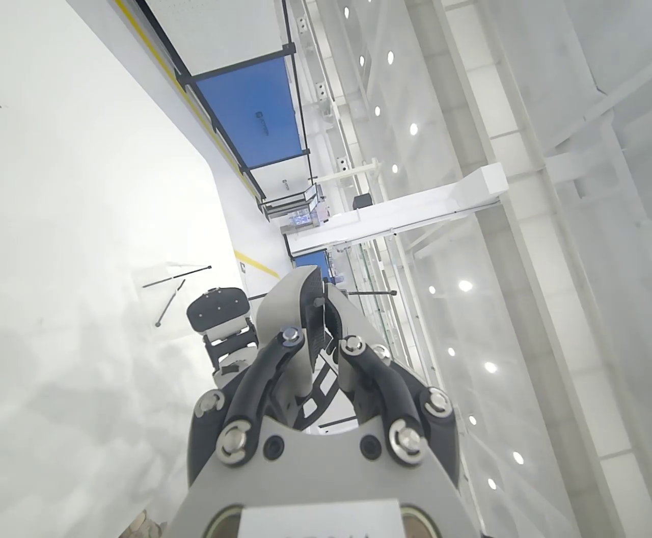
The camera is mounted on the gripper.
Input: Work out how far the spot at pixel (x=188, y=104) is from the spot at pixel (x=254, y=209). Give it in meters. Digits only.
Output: 1.092
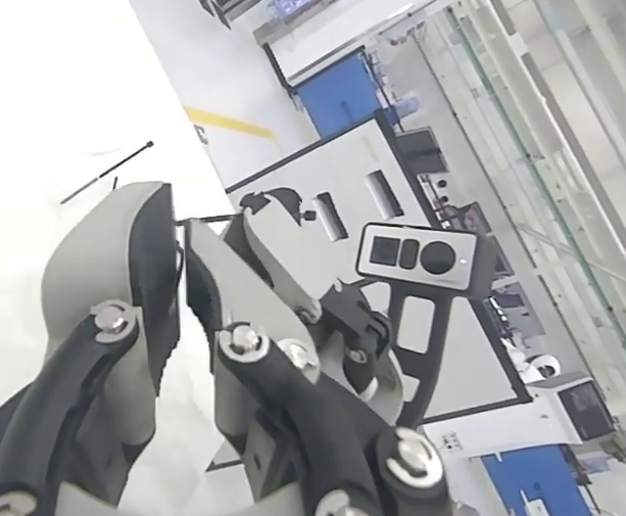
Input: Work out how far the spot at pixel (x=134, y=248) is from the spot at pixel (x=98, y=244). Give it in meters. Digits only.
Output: 0.008
